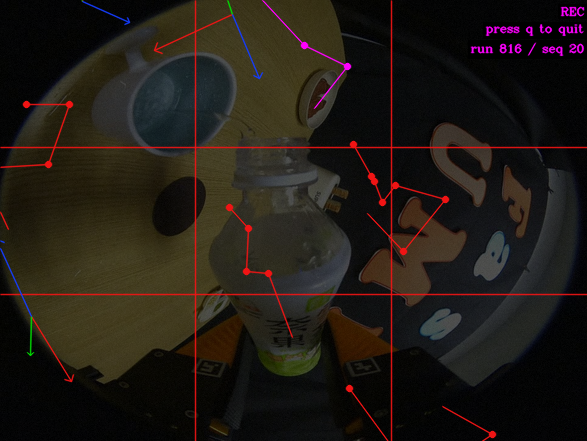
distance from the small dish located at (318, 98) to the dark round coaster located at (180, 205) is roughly 16.8 in
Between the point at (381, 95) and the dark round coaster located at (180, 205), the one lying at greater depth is the point at (381, 95).
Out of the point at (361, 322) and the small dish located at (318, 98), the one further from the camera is the point at (361, 322).
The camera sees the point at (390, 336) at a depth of 24.0 in.
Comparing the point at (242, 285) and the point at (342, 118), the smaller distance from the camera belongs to the point at (242, 285).
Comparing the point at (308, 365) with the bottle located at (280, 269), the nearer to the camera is the bottle located at (280, 269).
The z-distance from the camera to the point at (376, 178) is 23.9 in.
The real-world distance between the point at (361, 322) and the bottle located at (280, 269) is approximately 29.5 in.
